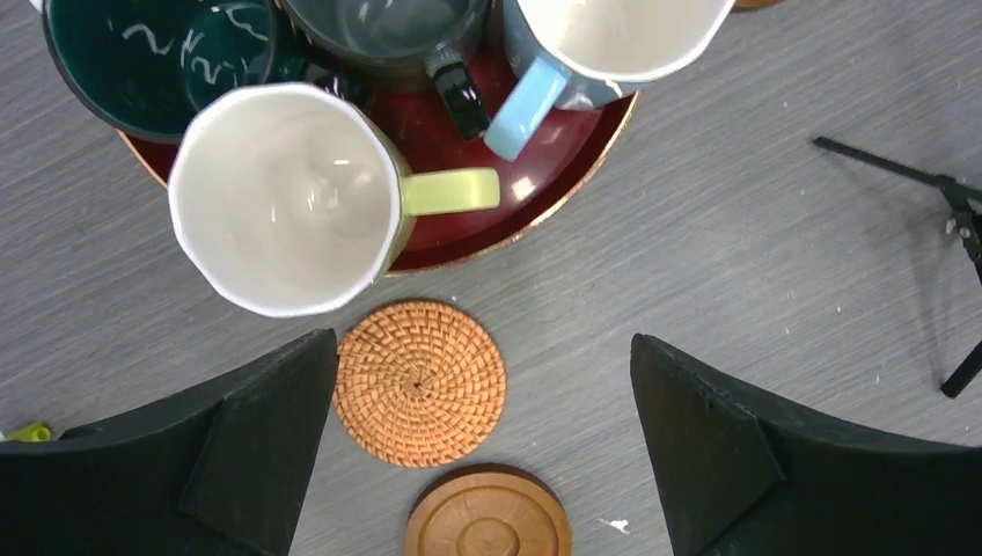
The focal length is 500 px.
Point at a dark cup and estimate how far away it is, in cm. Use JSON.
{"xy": [152, 57], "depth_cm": 23.5}
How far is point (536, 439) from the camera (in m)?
0.32
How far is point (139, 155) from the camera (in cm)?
26.0
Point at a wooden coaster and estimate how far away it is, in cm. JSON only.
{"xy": [489, 514], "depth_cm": 32.3}
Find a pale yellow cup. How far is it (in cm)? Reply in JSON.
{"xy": [298, 196], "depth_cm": 26.5}
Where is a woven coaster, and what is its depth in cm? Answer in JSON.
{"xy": [420, 388], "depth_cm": 30.9}
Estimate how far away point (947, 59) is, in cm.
28.8
